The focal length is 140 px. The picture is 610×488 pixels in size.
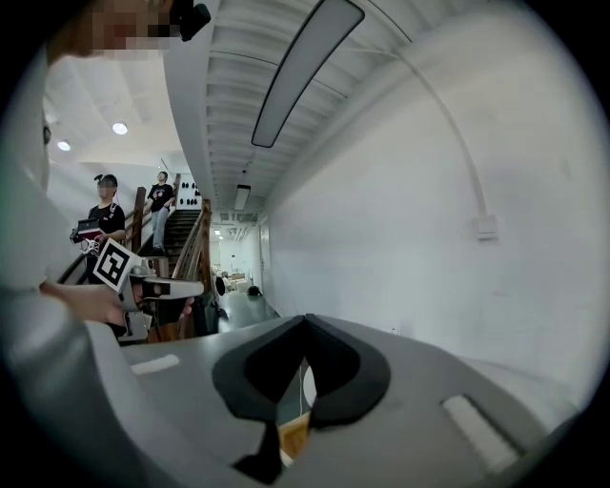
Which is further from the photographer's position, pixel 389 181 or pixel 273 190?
pixel 273 190

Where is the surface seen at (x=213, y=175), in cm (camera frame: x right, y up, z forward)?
(-153.0, 114.0, 204.7)

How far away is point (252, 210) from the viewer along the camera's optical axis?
11.105ft

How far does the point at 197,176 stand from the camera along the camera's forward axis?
1.632 metres

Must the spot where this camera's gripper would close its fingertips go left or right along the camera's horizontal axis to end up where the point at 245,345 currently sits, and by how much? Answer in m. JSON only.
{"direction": "left", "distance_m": 0.023}

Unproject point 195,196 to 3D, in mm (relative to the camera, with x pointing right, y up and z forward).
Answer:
(-4741, 2041, 5205)

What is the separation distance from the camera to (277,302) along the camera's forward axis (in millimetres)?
2716

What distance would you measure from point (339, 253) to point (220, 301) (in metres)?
3.761

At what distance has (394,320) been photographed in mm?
718

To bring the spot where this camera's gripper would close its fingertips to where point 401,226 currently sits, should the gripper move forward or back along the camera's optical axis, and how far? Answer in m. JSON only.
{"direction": "forward", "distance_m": 0.593}

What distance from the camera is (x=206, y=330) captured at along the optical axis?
1616 mm

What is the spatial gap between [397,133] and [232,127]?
1.544 metres

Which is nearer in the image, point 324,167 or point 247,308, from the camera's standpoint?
point 324,167

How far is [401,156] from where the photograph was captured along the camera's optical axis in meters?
0.652

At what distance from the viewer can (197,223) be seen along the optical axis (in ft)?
5.908

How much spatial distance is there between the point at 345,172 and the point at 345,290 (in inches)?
37.12

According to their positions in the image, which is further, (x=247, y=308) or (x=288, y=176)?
(x=247, y=308)

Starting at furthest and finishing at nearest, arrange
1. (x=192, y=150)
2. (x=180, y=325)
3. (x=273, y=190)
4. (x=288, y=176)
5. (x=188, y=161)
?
(x=273, y=190)
(x=288, y=176)
(x=188, y=161)
(x=192, y=150)
(x=180, y=325)

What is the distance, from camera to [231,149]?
1.520 metres

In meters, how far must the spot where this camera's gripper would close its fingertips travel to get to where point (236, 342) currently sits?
0.053

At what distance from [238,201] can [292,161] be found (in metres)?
1.265

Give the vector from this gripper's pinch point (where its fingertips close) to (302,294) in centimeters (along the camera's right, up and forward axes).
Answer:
(-2.9, -59.2, 165.0)

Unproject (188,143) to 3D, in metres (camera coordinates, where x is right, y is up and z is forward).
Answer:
(-1.147, 0.985, 1.006)

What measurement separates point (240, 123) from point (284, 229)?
152.4cm

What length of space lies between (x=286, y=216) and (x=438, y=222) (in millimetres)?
1901

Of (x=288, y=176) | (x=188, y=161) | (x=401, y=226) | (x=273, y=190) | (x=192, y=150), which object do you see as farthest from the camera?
(x=273, y=190)

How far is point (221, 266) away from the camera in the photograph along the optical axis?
4.368m
